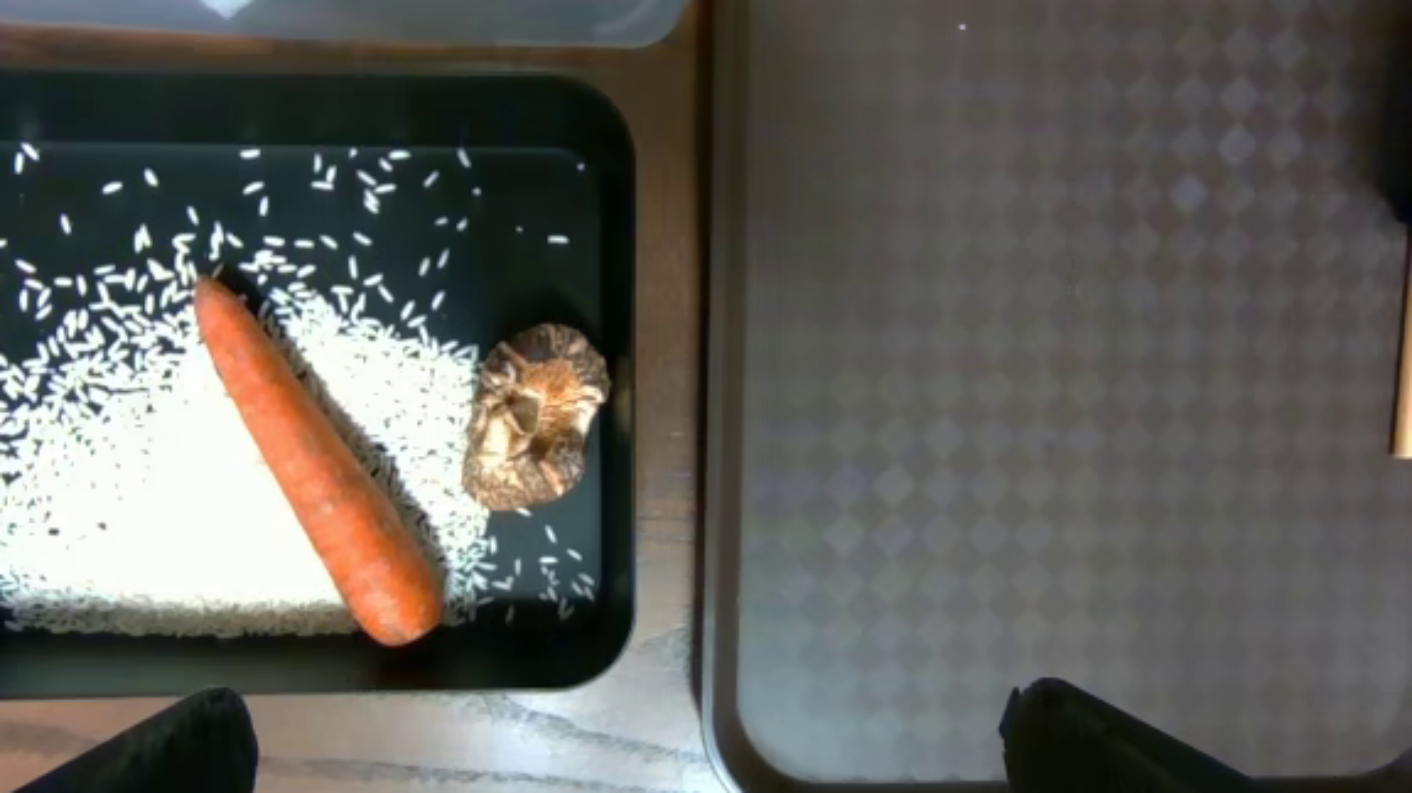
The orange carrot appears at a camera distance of 25 cm.
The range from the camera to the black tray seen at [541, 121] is 27 cm.
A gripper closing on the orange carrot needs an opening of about 2 cm.
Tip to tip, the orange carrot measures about 14 cm.
